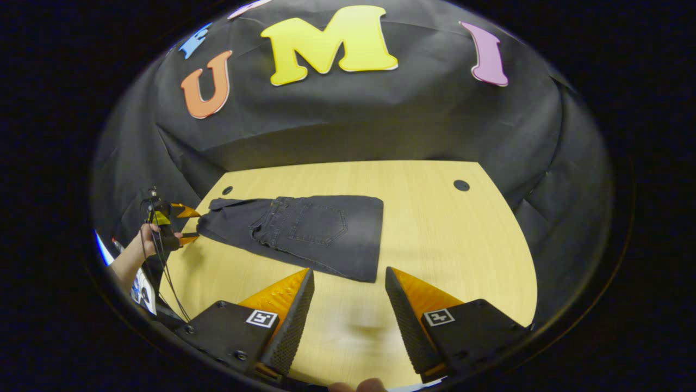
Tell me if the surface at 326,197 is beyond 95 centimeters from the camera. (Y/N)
N

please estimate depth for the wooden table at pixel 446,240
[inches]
13.3 inches

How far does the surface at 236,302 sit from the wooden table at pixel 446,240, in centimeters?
50.3 centimeters

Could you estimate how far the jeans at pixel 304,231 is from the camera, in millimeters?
366 millimeters

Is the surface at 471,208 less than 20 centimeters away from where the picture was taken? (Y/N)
N

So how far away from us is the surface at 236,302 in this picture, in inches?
10.6 inches

